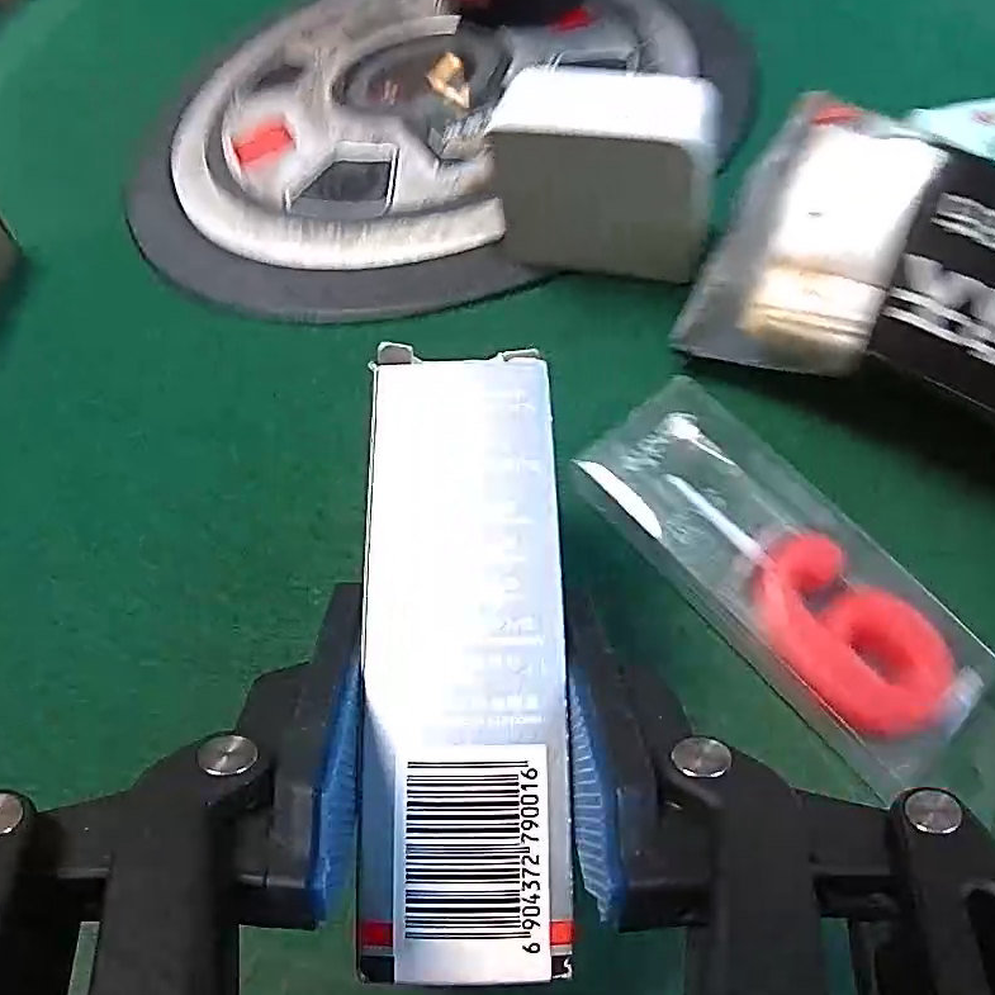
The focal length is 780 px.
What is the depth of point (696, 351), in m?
0.168
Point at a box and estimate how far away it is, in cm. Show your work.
Position in the image: (467, 700)
Edge pixels: (363, 664), (564, 664)
Apparent size = 564 - 363 = 201 px
True size ≈ 2.5 cm
Depth = focal length * true size / apparent size = 780 * 2.5 / 201 = 9.7 cm
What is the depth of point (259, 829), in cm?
6.8
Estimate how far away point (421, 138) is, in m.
0.244
